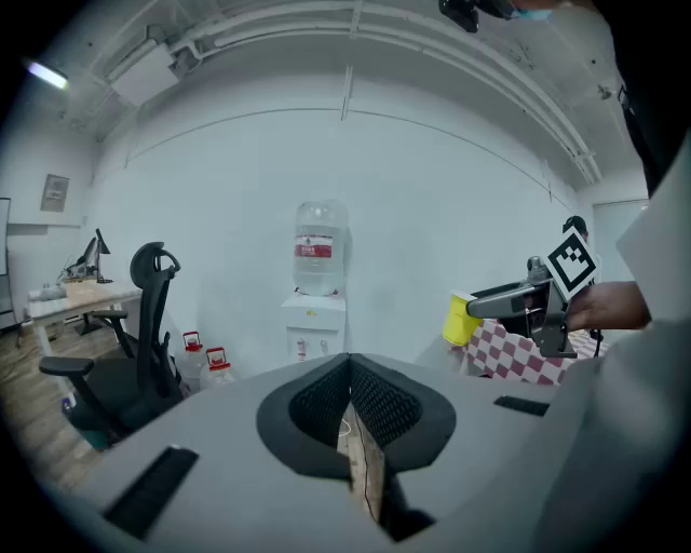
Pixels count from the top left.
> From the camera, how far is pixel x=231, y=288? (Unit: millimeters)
Approx. 905 millimeters.
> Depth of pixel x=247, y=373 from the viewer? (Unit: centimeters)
Approx. 97.4 centimeters.
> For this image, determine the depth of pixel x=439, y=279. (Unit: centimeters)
Approx. 100.0 centimeters.
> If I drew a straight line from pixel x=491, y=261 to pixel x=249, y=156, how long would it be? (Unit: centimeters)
Approx. 189.8 centimeters.
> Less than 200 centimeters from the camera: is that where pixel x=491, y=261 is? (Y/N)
Y.
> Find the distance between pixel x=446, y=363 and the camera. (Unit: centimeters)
Approx. 107.7 centimeters.
